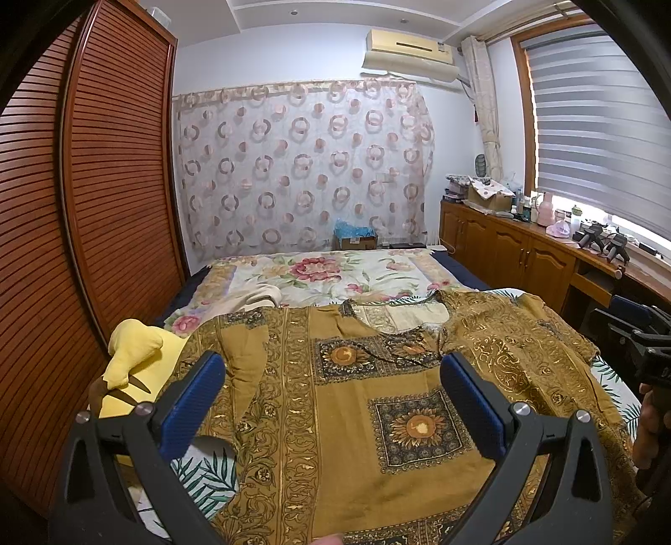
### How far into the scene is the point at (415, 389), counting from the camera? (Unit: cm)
approx. 28 cm

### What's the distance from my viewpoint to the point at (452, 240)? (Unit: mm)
approx. 2139 mm

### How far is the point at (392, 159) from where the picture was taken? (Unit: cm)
approx. 200 cm

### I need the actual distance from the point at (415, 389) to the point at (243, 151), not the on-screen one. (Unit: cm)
approx. 211 cm

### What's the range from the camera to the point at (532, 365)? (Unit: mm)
approx. 275 mm

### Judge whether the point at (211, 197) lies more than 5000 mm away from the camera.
no

